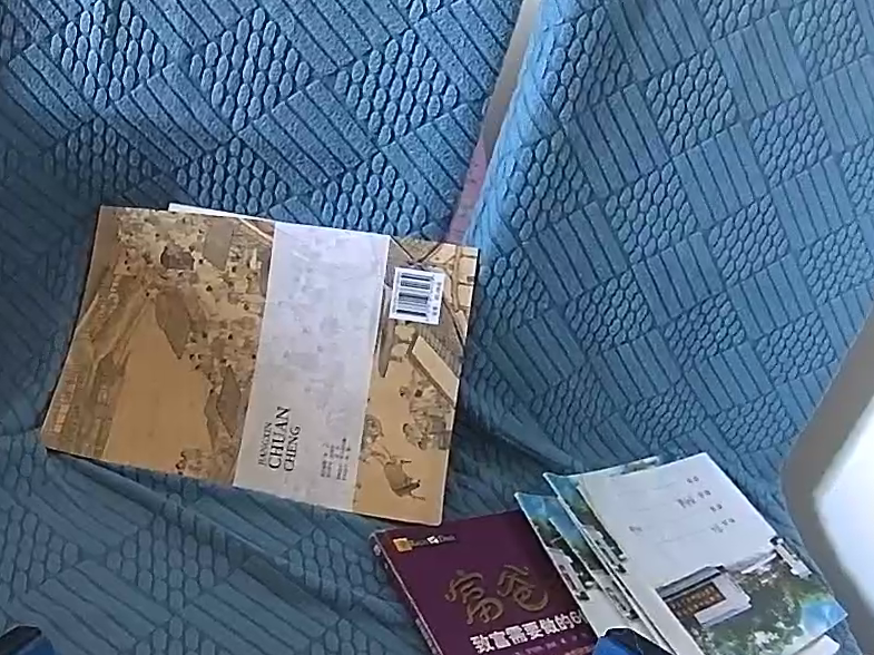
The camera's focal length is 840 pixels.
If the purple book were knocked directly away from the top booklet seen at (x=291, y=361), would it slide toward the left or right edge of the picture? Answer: Right.
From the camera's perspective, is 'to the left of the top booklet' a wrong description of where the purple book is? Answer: Yes.
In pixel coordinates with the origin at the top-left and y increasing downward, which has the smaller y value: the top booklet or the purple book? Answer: The top booklet.
